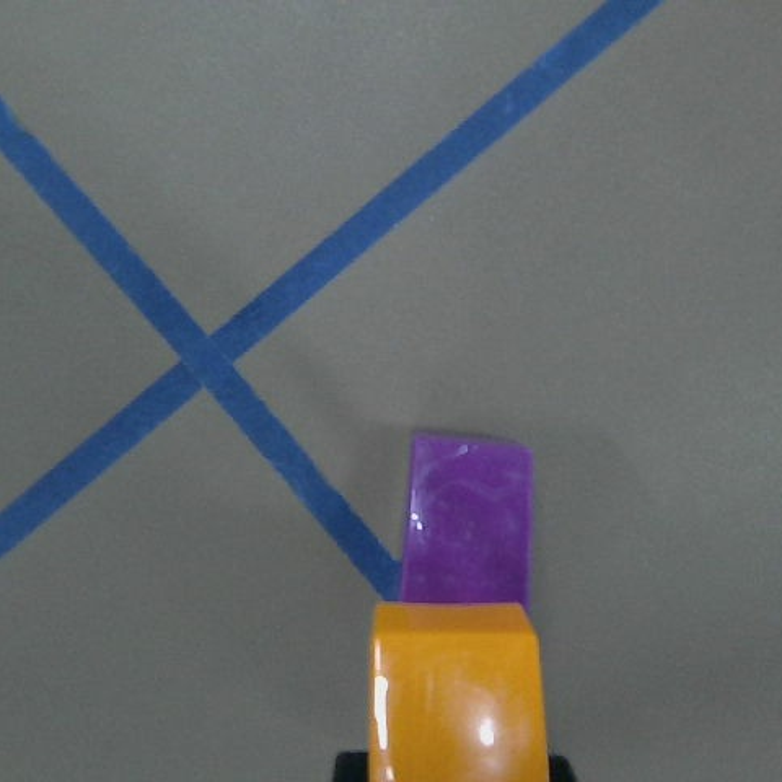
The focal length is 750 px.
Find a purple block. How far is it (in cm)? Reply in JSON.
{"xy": [468, 522], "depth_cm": 18.8}
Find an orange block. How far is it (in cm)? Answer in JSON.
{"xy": [455, 683], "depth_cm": 13.9}
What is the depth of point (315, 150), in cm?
20.8
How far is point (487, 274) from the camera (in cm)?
20.9
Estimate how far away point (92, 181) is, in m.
0.209
